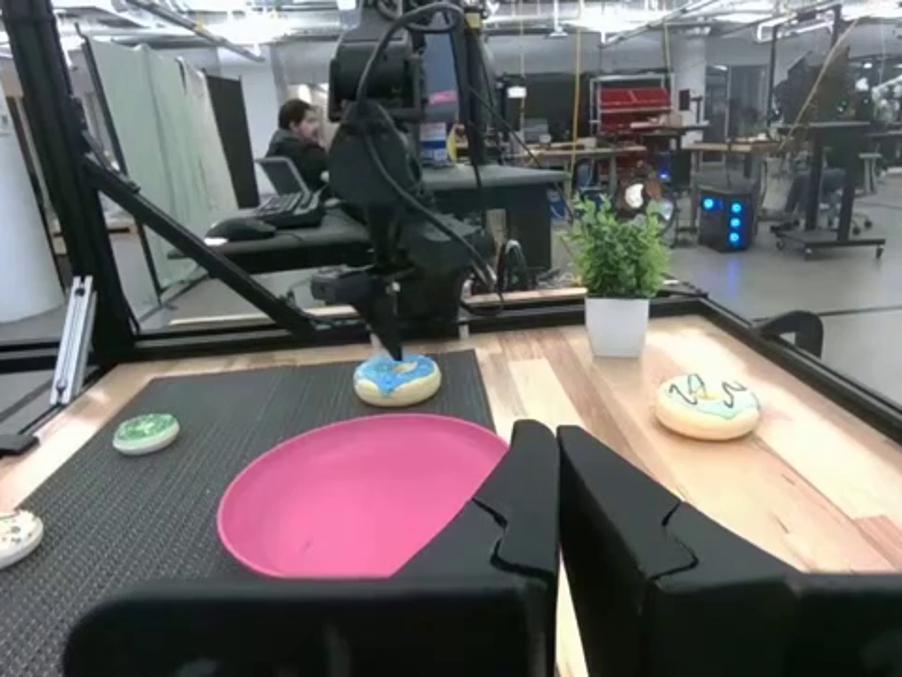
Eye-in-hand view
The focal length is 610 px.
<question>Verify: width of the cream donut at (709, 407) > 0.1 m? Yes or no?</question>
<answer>No.</answer>
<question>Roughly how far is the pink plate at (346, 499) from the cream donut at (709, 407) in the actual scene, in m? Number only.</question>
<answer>0.284</answer>
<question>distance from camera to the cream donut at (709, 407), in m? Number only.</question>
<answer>0.483</answer>
